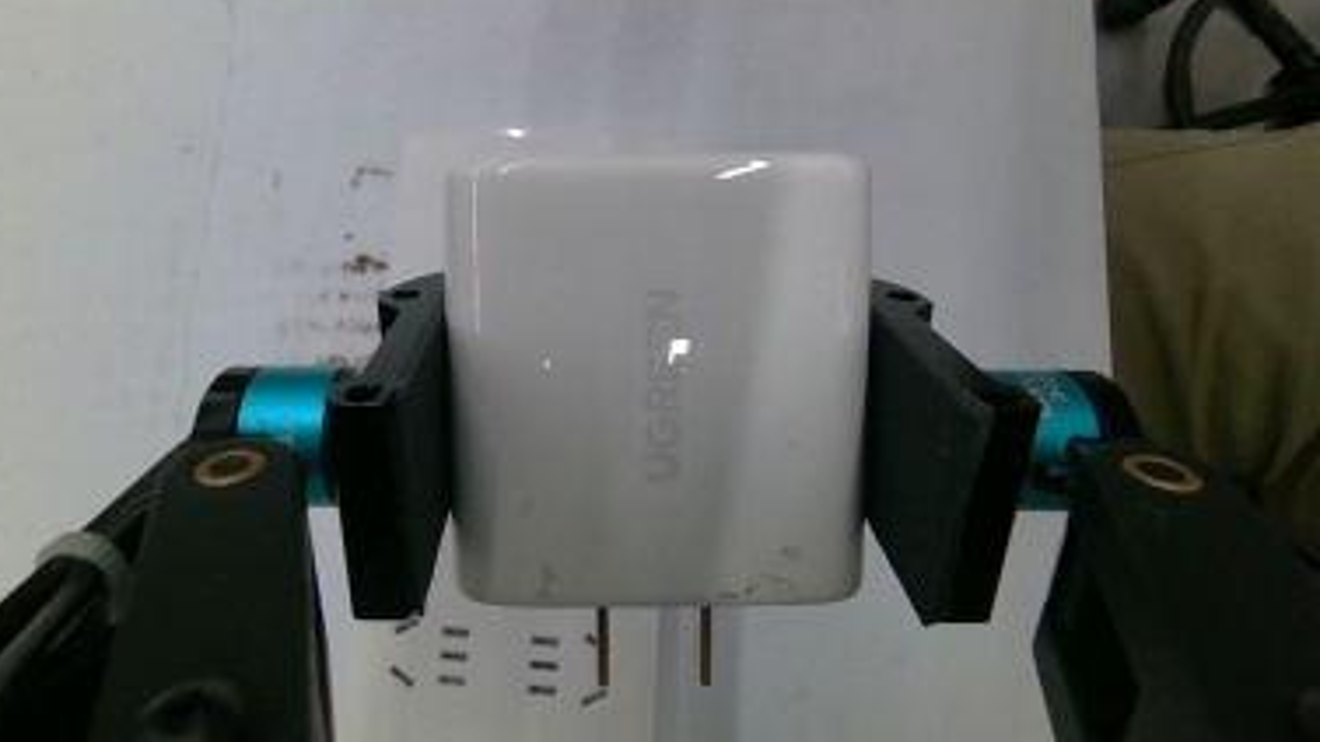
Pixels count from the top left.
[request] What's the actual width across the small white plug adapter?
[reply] Something like 4.0 cm.
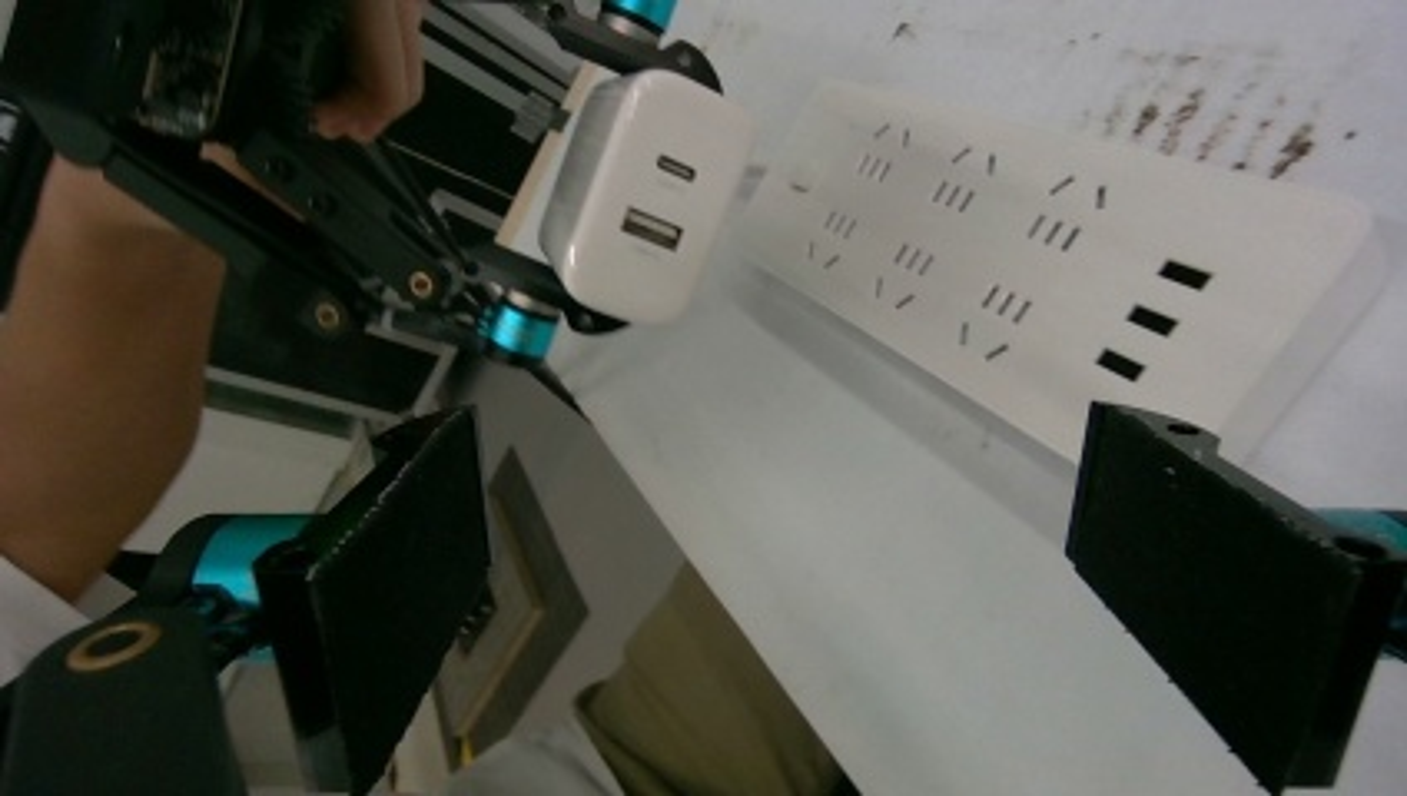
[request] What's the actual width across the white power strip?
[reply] Something like 9.1 cm.
